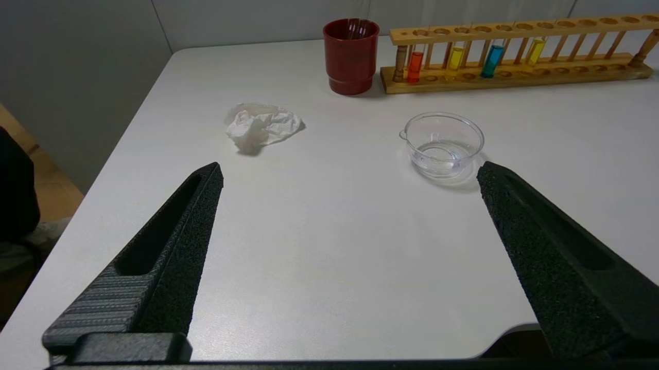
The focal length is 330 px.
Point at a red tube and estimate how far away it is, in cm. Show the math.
Pixel: (415, 66)
Edges: (412, 82), (417, 51)
Apparent size = sqrt((417 - 412)**2 + (82 - 51)**2) = 31 px
True size ~ 4.4 cm
Distance = focal length * true size / apparent size = 330 * 4.4 / 31 = 46.8 cm
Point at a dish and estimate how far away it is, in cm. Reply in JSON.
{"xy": [443, 144], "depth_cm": 41.7}
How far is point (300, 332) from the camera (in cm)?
27.2
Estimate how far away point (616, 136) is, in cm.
41.3
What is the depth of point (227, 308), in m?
0.290
